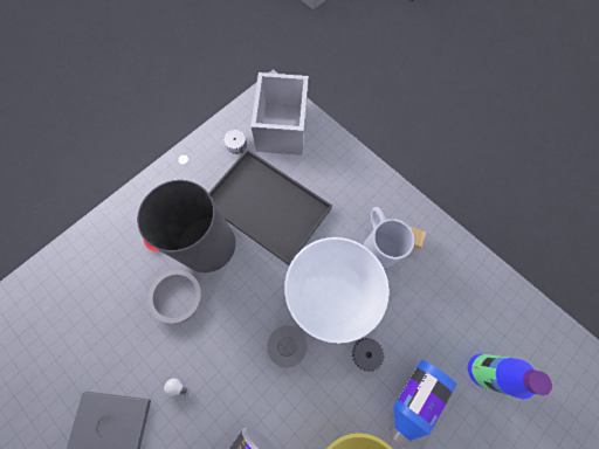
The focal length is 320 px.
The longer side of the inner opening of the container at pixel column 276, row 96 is 11 centimeters.
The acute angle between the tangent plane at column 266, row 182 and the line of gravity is 90°.
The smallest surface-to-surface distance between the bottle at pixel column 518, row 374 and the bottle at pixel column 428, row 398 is 4 centimeters.
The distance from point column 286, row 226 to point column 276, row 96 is 28 centimeters.
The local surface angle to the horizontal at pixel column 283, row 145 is 90°.
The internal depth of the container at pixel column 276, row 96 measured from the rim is 8 centimeters.
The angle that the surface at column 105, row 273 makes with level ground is 0°.
